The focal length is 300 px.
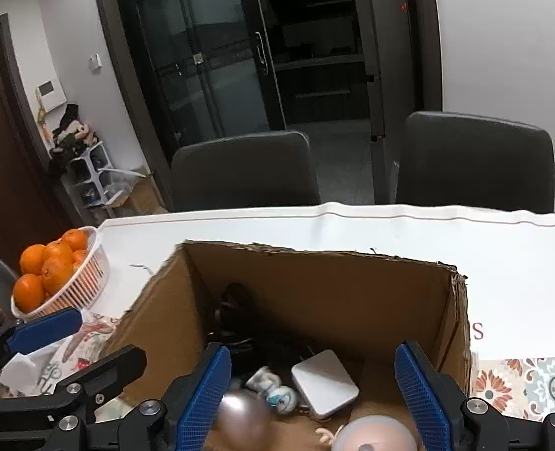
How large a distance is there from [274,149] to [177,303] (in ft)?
1.393

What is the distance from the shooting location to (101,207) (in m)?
1.681

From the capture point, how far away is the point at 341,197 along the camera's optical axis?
1918 mm

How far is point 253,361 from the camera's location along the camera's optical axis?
27.2 cm

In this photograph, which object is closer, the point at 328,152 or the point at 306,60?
the point at 328,152

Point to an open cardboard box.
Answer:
(322, 273)

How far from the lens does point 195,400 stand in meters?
0.076

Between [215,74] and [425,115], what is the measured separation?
1.131m

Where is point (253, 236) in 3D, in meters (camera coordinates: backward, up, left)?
(-0.521, -0.018, 0.041)

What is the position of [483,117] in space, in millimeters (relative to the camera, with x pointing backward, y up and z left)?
(-544, 266, -453)

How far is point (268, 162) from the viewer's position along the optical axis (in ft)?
2.034

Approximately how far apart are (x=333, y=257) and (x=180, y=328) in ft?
0.515

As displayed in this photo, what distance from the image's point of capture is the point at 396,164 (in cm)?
149.3

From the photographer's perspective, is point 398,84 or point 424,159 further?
point 398,84

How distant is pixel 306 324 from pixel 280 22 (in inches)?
135.99

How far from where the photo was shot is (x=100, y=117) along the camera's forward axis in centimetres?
156.1

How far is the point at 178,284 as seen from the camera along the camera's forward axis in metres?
0.260

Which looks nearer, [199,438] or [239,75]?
[199,438]
